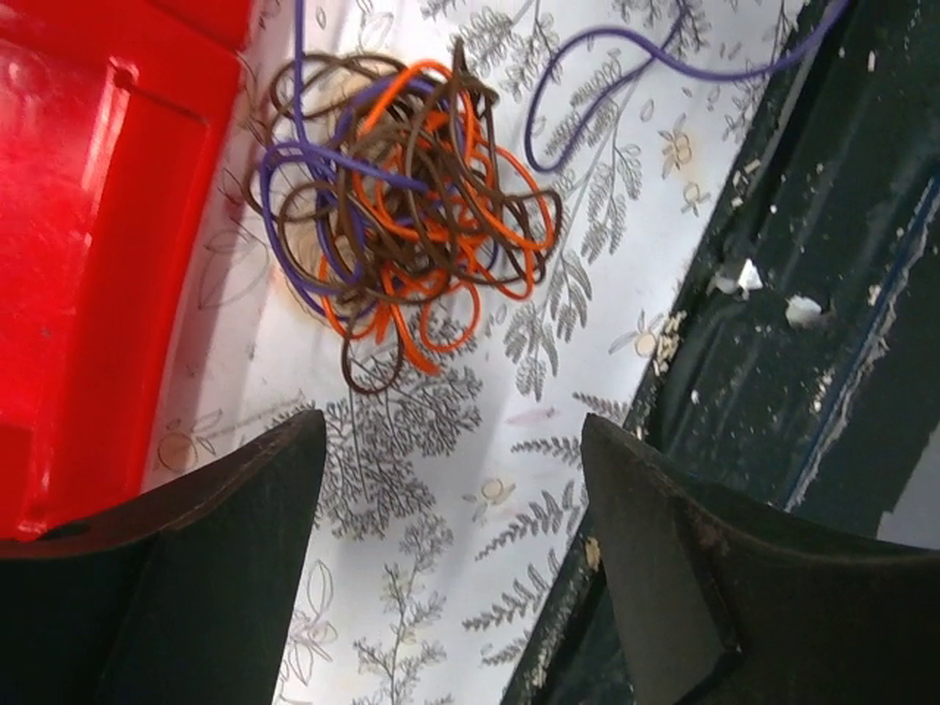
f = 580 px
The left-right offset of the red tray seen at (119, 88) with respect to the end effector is 6.2 centimetres to the left.
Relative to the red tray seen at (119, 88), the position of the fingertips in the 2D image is lower.
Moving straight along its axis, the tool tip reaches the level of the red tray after 2.5 centimetres.
